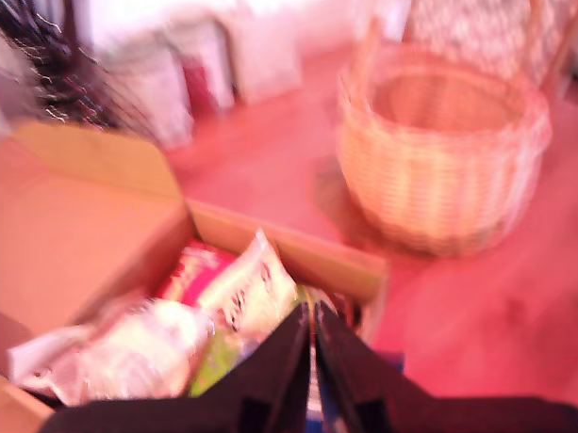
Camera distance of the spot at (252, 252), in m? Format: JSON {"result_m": 0.356}
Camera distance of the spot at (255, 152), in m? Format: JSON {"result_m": 0.570}
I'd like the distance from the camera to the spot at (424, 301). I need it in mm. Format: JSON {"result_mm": 382}
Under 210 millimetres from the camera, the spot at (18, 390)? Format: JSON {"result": false}
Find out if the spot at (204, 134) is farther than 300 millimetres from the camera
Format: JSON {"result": true}
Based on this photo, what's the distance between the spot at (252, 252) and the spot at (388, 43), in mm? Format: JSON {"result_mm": 641}
